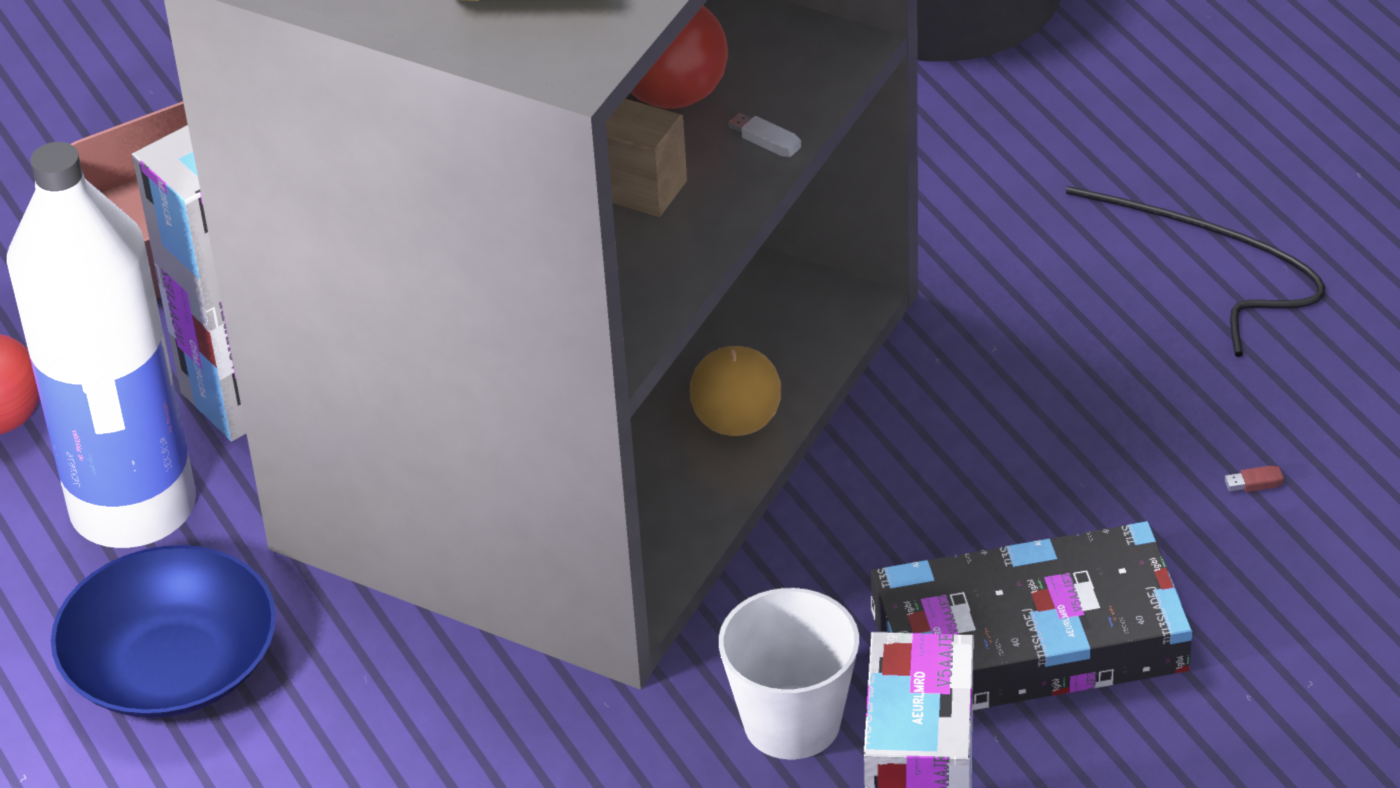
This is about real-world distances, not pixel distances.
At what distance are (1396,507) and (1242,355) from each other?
17.4 centimetres

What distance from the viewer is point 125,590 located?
236.0 centimetres

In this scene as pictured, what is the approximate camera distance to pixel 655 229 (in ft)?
7.38

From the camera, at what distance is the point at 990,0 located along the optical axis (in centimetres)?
271.2

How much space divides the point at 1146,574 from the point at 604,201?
1.638ft

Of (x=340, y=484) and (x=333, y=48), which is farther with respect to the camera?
(x=340, y=484)

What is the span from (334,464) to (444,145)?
1.100 ft

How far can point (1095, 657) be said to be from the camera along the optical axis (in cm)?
226.4

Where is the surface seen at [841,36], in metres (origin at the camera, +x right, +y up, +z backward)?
(0.095, 0.240, -2.380)

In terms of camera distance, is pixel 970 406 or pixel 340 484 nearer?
pixel 340 484

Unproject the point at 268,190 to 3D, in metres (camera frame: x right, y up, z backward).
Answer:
(-0.261, 0.123, -2.150)

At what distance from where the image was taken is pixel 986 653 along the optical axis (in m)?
2.26

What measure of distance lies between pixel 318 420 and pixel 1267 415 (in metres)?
0.66

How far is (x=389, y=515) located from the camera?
231.2 centimetres

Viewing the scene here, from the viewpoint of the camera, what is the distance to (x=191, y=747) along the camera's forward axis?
7.495 ft

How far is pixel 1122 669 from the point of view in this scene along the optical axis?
2.28 metres

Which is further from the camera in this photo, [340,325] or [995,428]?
[995,428]
